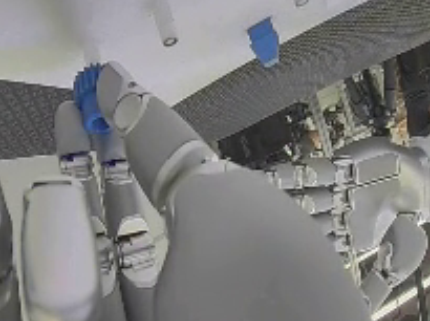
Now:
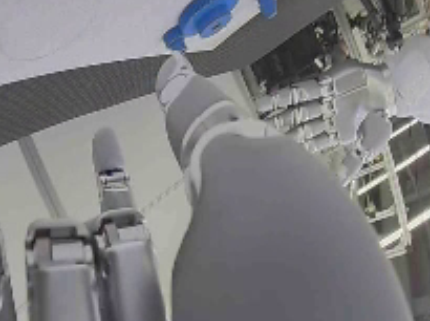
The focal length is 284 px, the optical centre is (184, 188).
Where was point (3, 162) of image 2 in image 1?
out of view
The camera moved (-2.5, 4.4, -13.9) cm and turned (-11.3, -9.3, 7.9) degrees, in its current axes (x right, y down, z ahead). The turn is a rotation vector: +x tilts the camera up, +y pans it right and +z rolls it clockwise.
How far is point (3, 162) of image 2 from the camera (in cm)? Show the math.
Same point in image 1: out of view, so can't triangulate
Depth ≈ 83.0 cm
